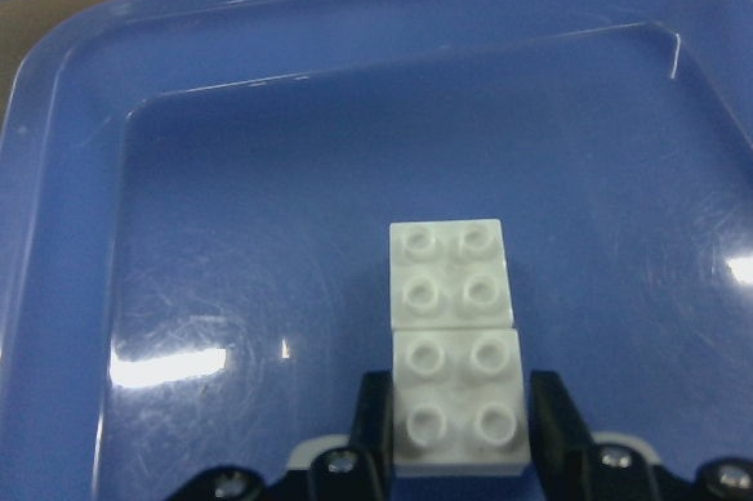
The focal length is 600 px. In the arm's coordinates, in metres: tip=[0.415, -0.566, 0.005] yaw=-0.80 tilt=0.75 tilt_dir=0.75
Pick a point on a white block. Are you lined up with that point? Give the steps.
White block: at (448, 269)
Going straight down, the gripper lands at: (459, 407)
Gap right in the image ≈ -0.002 m
Gap up in the image ≈ 0.033 m
Image right, in the arm's axes = (cos(yaw), sin(yaw)) = (cos(-0.80), sin(-0.80)) = (0.697, -0.717)
Image up, in the arm's axes = (-sin(yaw), cos(yaw)) = (0.717, 0.697)
Move = gap right × image right + gap up × image up = -0.002 × (0.697, -0.717) + 0.033 × (0.717, 0.697) = (0.022, 0.024) m
New position = tip + move = (0.415, -0.566) + (0.022, 0.024) = (0.437, -0.542) m
Length of the move = √(0.022² + 0.024²) = 0.033 m
Lined up (within 0.02 m)? 0.033 ≥ 0.02, so no
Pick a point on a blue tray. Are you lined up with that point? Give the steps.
Blue tray: at (215, 150)
Going straight down, the gripper lands at: (459, 407)
Gap right in the image ≈ -0.081 m
Gap up in the image ≈ 0.091 m
Image right, in the arm's axes = (cos(yaw), sin(yaw)) = (cos(-0.80), sin(-0.80)) = (0.697, -0.717)
Image up, in the arm's axes = (-sin(yaw), cos(yaw)) = (0.717, 0.697)
Move = gap right × image right + gap up × image up = -0.081 × (0.697, -0.717) + 0.091 × (0.717, 0.697) = (0.009, 0.122) m
New position = tip + move = (0.415, -0.566) + (0.009, 0.122) = (0.424, -0.444) m
Length of the move = √(0.009² + 0.122²) = 0.122 m
Lined up (within 0.02 m)? 0.122 ≥ 0.02, so no
